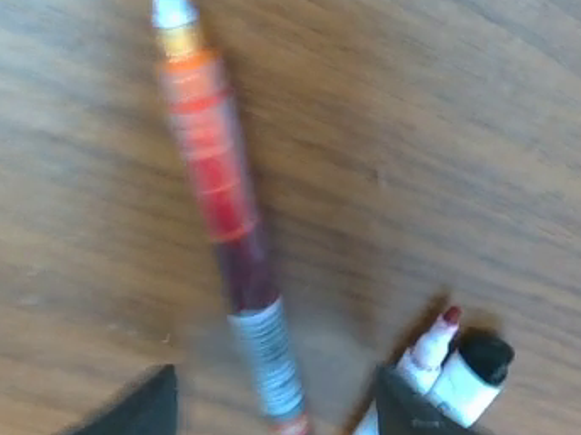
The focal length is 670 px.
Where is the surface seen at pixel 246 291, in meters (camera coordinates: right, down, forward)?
(-0.009, 0.016, 0.138)

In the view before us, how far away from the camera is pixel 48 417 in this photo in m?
0.163

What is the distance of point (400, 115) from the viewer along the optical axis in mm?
128

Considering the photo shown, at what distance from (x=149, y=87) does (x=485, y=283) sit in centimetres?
8.2

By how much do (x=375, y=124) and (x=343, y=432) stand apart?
0.276ft

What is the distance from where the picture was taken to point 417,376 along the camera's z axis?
0.497 ft

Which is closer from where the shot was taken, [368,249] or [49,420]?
[368,249]

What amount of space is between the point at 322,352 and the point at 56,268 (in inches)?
2.48

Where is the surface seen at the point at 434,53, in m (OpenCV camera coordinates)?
(0.026, -0.029, 0.123)

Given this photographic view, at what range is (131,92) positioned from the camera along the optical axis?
12.3 cm

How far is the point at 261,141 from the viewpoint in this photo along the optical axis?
12.9 cm

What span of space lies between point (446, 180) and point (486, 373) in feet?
0.154

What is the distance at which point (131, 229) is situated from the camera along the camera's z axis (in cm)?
13.7

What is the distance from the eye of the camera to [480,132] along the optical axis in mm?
130

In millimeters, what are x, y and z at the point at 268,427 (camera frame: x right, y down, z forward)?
(-6, 54, 168)

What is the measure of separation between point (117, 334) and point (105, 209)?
0.107ft

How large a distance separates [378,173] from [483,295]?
0.040 m

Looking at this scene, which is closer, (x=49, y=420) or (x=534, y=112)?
(x=534, y=112)

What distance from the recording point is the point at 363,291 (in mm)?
148

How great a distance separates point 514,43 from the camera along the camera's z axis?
122mm

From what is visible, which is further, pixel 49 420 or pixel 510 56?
pixel 49 420
